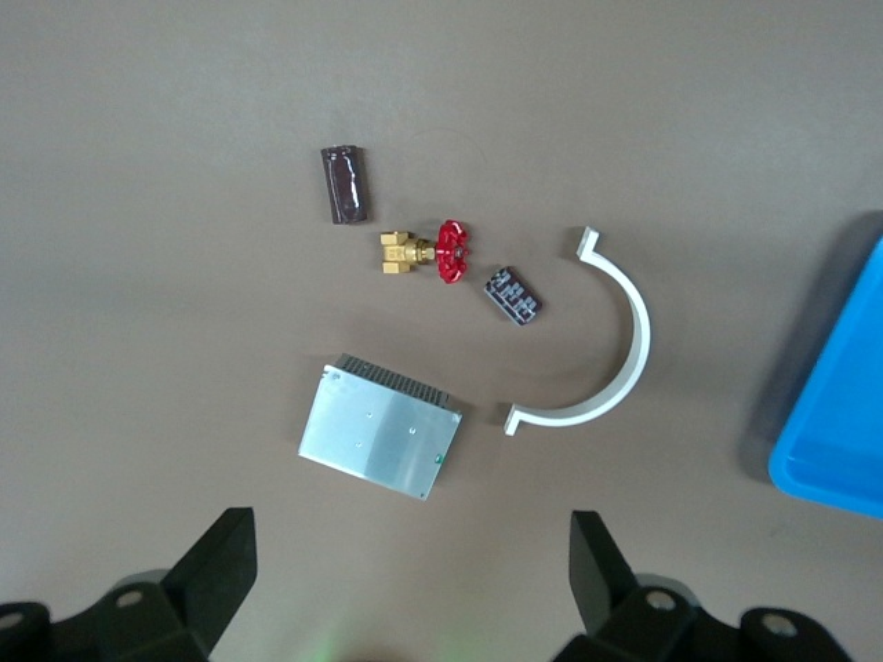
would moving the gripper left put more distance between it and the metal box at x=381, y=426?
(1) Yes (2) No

2

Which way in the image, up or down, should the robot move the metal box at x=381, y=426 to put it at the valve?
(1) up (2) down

1

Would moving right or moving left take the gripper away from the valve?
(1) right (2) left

1

